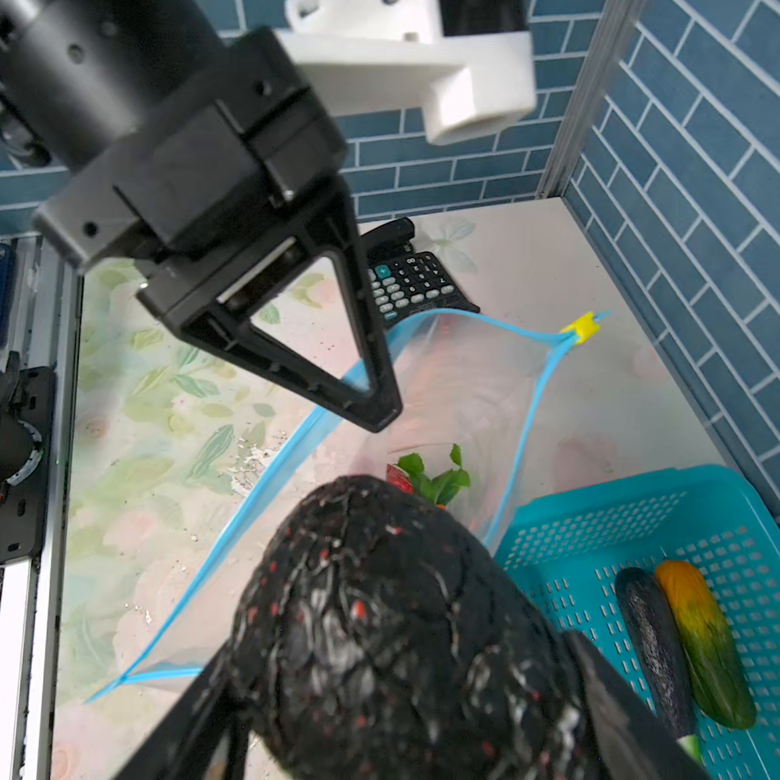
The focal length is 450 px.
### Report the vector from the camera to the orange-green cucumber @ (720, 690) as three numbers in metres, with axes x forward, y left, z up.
(0.375, -0.271, -0.226)

